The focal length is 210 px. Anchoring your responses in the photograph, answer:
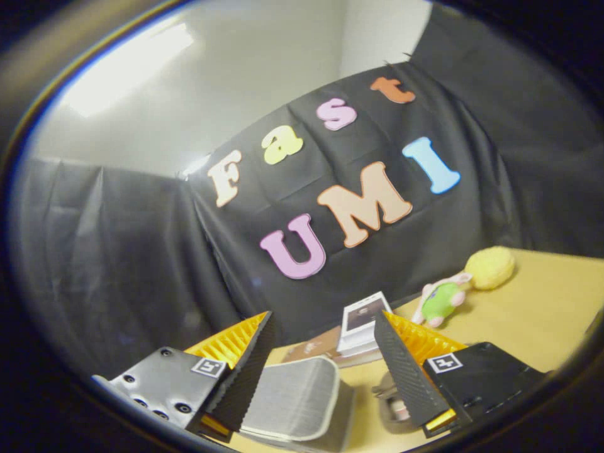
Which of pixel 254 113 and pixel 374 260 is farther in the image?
pixel 254 113

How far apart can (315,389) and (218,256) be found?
3.236 feet

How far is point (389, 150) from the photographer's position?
0.864m

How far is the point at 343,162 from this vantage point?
3.080 feet

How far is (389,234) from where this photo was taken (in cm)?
86.0

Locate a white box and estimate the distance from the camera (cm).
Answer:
[361,324], 51.8 cm

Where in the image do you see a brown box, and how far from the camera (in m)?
(314, 346), 0.583 m

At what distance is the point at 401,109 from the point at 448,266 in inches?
37.03

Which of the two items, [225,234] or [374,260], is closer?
[374,260]

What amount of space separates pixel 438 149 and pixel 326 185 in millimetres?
607

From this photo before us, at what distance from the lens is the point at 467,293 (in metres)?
0.471

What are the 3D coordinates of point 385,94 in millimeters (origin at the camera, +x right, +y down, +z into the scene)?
(433, -862, 851)

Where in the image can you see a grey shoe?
(299, 397)

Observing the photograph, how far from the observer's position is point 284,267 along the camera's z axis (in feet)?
3.309

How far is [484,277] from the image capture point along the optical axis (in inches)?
15.70

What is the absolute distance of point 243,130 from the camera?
1.143 m

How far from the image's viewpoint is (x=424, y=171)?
2.653 feet

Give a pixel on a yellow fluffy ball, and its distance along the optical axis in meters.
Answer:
[491,267], 0.389 meters

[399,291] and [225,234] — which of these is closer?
[399,291]

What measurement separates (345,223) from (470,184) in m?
0.655

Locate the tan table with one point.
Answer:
(548, 315)

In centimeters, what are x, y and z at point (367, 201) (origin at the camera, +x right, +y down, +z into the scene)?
(29.6, -13.6, 89.9)
